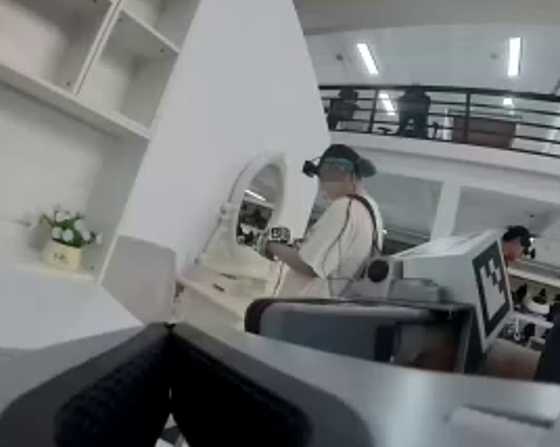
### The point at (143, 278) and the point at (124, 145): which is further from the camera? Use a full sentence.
Comparing the point at (143, 278) with the point at (124, 145), the object at greater depth is the point at (143, 278).

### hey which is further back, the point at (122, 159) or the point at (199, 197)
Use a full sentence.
Ranking the point at (122, 159) and the point at (199, 197) by depth, the farther comes out as the point at (199, 197).

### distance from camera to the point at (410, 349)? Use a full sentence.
The range from the camera to the point at (410, 349) is 0.18 m.

